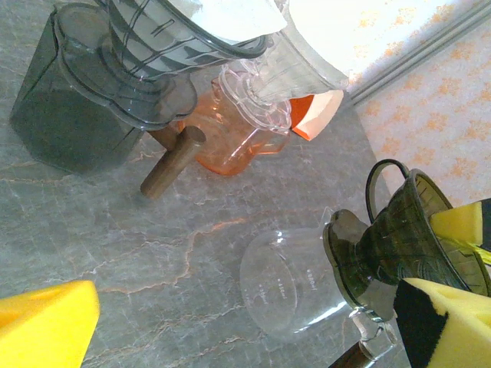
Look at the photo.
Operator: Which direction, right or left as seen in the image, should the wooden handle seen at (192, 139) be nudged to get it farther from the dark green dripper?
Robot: left
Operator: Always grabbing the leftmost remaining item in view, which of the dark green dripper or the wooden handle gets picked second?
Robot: the dark green dripper
